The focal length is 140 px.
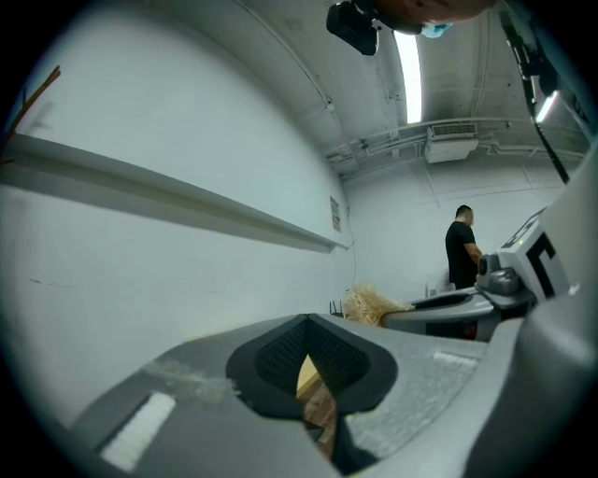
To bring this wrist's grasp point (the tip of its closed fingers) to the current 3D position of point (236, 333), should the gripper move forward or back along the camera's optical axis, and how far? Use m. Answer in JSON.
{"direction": "back", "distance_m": 0.038}

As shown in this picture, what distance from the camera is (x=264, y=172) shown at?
942 mm

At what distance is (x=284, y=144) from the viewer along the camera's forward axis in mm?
1217

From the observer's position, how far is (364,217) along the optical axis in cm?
251.1

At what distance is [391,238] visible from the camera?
86.77 inches

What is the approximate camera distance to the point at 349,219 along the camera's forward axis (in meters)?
2.664

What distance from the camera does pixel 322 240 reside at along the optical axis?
1.763 m

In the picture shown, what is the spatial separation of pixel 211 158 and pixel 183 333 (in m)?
0.900

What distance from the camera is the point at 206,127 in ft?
1.829

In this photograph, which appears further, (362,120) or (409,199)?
(409,199)

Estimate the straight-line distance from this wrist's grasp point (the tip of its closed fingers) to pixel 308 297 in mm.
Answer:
1389

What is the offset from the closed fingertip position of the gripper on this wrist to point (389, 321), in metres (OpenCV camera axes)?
(0.077, 0.024, 0.003)

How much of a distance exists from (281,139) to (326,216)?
1021 mm

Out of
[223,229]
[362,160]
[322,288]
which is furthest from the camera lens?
[362,160]

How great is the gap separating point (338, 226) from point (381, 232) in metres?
0.901

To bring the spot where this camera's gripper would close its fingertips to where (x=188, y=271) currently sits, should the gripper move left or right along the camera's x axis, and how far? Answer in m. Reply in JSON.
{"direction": "left", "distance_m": 0.575}

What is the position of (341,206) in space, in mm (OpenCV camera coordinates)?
(710, -620, 2393)

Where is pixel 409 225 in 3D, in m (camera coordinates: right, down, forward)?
(1.859, -0.282, 2.062)

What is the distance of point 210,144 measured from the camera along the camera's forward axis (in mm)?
591

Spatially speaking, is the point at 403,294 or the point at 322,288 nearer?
the point at 322,288

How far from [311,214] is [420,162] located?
257.7 centimetres

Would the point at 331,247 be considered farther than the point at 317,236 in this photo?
Yes

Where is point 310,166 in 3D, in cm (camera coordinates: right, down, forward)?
(11.8, -94.3, 163.5)

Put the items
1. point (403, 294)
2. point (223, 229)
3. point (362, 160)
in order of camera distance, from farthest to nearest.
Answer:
1. point (362, 160)
2. point (403, 294)
3. point (223, 229)

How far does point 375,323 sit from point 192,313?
80.9 centimetres

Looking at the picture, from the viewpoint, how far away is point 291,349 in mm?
83

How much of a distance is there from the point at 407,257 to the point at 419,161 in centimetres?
186.8
